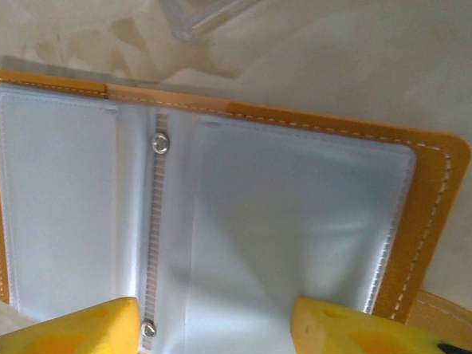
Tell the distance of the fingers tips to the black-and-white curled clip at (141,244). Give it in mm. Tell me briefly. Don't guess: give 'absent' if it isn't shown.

absent

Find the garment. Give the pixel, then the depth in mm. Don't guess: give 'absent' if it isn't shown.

absent

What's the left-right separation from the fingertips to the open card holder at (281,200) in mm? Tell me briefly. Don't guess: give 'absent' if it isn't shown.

17 millimeters right, roughly.

